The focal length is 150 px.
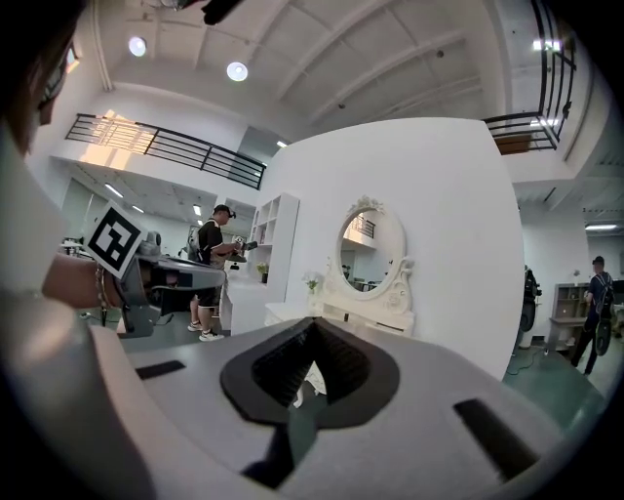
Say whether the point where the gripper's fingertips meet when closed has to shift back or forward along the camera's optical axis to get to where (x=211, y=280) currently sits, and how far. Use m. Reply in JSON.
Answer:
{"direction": "forward", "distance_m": 0.071}

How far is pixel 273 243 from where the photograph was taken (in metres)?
1.58

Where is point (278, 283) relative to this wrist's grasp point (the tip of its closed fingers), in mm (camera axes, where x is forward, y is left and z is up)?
(1476, 403, -376)

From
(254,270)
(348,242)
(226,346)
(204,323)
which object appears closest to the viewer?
(226,346)

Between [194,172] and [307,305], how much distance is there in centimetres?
368.5

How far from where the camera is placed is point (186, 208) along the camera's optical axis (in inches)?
157.21

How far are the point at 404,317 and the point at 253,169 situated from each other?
13.952 feet

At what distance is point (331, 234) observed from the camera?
4.153ft

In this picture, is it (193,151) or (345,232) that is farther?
(193,151)

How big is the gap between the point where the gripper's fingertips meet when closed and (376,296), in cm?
83.3

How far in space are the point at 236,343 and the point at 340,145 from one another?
6.029ft

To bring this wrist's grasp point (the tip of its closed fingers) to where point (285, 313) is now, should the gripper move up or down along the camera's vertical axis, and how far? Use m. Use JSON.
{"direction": "down", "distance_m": 0.380}

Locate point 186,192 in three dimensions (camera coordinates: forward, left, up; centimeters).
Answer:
(303.7, 339.0, 138.0)

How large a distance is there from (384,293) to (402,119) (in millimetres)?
1391

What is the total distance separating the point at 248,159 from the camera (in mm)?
3365

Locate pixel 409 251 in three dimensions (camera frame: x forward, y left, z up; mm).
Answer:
(770, -551, -37)

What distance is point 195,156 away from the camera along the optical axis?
2582 millimetres

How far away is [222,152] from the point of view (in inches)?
118.72

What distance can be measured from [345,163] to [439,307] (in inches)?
54.53

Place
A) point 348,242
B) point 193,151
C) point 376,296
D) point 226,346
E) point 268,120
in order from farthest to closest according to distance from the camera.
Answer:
point 268,120, point 193,151, point 348,242, point 376,296, point 226,346

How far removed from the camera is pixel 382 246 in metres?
0.91

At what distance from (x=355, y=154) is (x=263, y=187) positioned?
9.253 feet

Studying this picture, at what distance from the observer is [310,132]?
4.45 metres

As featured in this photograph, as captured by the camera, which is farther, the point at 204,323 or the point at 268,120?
the point at 268,120

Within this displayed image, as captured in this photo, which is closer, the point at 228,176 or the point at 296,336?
the point at 296,336

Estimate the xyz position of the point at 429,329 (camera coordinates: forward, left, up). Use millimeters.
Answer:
(585, -590, -436)

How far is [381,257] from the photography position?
899 mm
